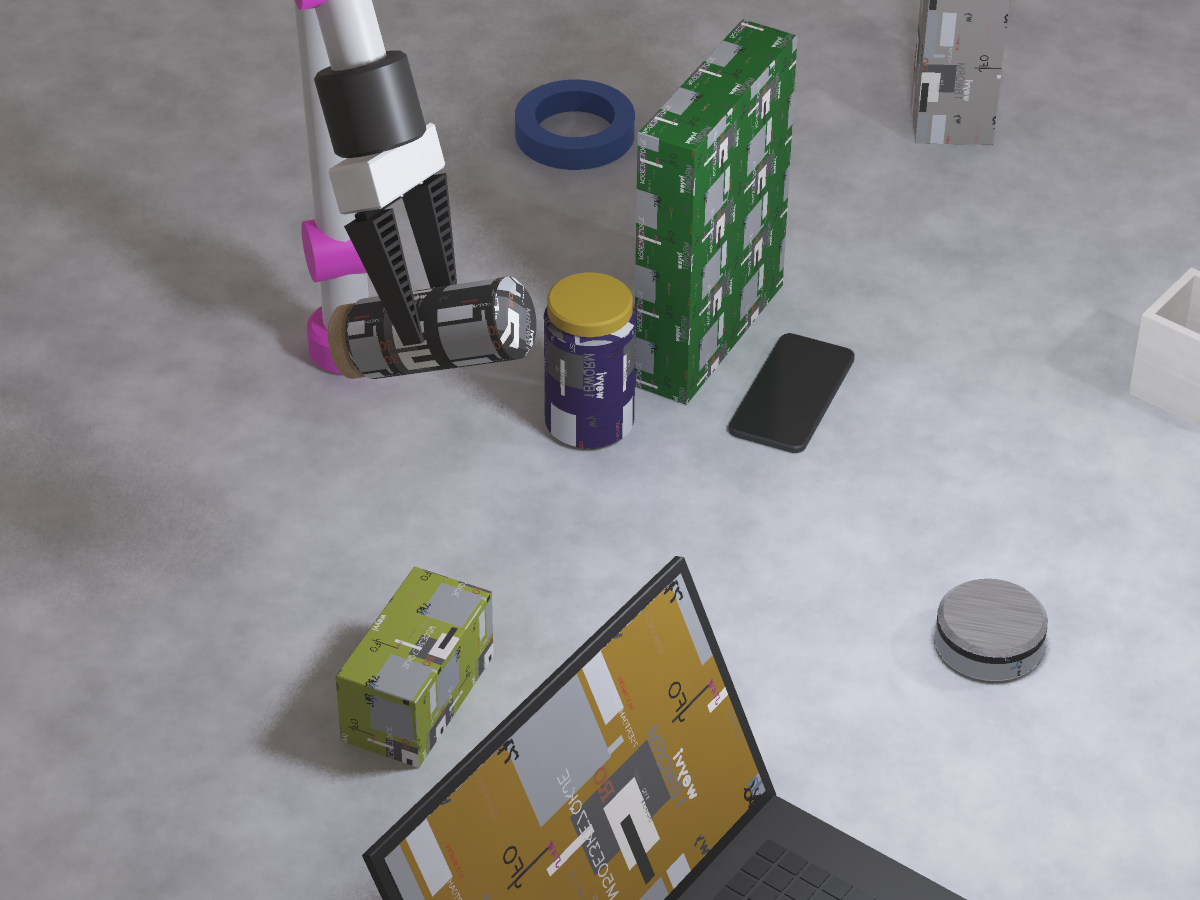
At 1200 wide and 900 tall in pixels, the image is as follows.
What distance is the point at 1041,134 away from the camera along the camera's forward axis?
277.4 cm

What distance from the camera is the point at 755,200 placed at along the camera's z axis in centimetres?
246.1

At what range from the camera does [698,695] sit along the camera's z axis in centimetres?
206.4

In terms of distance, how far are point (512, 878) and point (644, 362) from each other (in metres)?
0.65

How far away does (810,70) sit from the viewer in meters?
2.85

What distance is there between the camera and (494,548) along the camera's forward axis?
7.688 feet

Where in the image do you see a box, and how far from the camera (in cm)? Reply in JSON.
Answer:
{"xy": [415, 666], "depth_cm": 214.5}

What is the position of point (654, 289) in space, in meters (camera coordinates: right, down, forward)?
(0.045, -0.133, 2.411)

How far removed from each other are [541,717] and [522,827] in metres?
0.07

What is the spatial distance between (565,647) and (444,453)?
0.25 m

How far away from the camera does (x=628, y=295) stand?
236.9 centimetres

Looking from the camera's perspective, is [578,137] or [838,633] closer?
[838,633]

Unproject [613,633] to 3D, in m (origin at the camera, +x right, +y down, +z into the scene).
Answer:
(0.009, 0.126, 1.996)

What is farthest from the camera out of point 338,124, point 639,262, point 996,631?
point 639,262

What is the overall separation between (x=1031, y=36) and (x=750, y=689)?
95.2cm

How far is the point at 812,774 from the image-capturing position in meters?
2.16

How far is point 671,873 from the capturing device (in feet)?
6.73

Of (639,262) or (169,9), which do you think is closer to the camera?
(639,262)
